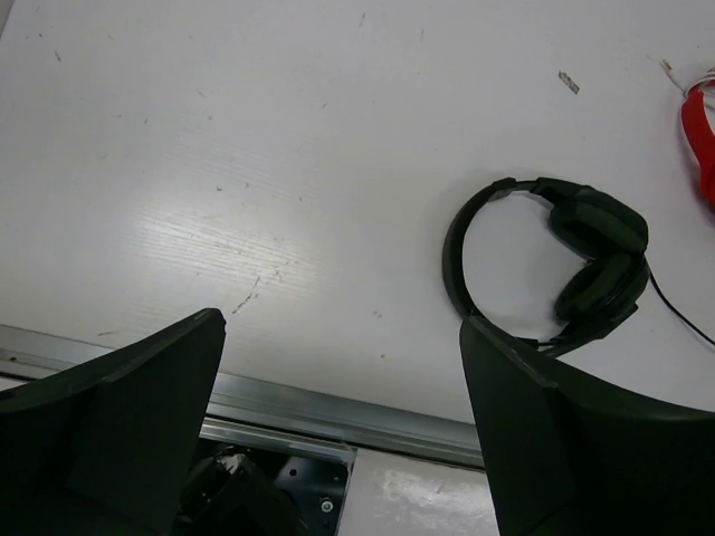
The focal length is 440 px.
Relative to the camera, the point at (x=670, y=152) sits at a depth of 50 cm.
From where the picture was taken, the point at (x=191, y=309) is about 39 cm away.
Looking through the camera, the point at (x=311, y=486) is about 40 cm away.
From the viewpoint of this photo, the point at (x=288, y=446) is 40 cm away.
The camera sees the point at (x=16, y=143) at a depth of 38 cm.
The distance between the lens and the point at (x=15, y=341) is 38 cm.
